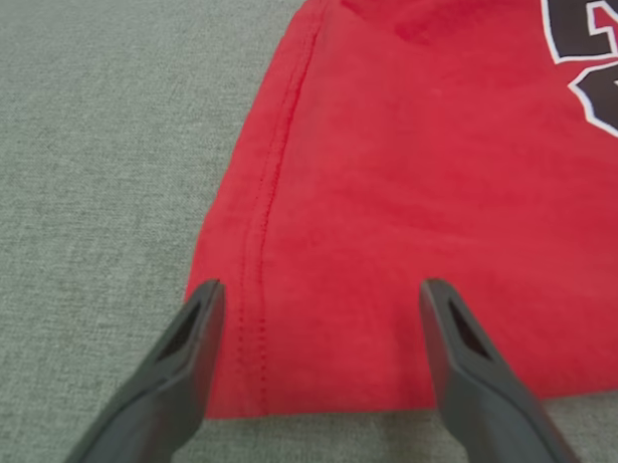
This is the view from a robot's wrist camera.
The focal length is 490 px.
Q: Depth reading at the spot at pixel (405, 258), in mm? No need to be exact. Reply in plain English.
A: Its depth is about 143 mm.
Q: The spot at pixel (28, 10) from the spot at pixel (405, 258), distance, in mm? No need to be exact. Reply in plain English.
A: Around 297 mm.
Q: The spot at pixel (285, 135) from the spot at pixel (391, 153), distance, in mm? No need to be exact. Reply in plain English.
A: About 38 mm.
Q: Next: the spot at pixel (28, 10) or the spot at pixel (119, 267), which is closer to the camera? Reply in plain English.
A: It's the spot at pixel (119, 267).
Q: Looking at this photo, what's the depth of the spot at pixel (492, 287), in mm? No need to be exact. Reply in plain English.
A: About 138 mm.
